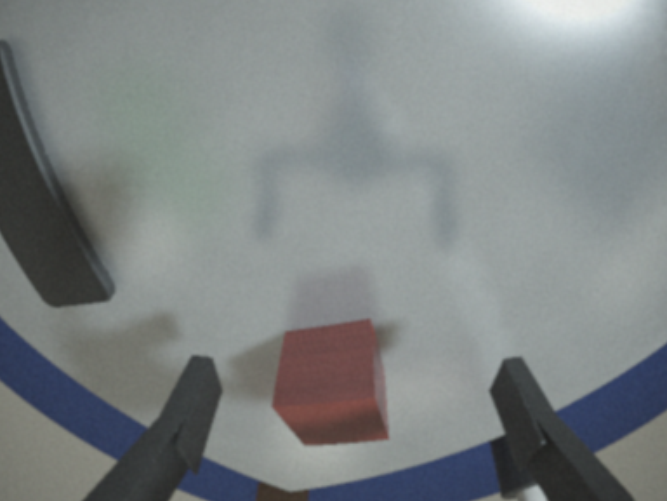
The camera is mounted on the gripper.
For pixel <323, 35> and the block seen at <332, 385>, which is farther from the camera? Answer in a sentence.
The block seen at <332, 385> is more distant.

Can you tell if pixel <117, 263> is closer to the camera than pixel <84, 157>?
Nope.

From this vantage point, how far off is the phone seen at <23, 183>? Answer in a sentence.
The camera is 11.9 cm from the phone seen at <23, 183>.

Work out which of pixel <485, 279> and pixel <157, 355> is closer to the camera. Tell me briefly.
Looks like pixel <485, 279>.

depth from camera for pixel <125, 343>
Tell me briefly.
About 19.6 cm.

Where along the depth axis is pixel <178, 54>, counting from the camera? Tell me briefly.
10.0 cm, roughly.

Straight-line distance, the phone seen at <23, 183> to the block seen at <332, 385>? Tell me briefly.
Close to 18.5 cm.

